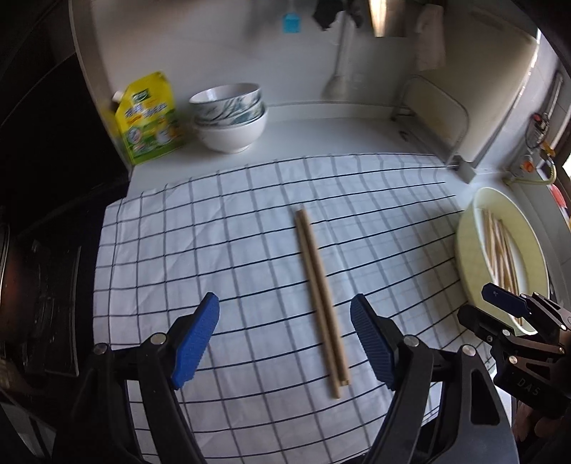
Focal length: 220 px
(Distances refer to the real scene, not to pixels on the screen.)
The spot at x=324, y=113 from the spot at x=265, y=382, distance?
Answer:
0.533 metres
How much extra distance from the camera does the spot at x=337, y=286 have compared with the spot at x=311, y=372?
Answer:
0.053 metres
closer one? the spot at x=390, y=239 / the spot at x=364, y=63
Answer:
the spot at x=390, y=239
From where this photo was taken, how far away is the spot at x=441, y=119?
Answer:
0.343 metres
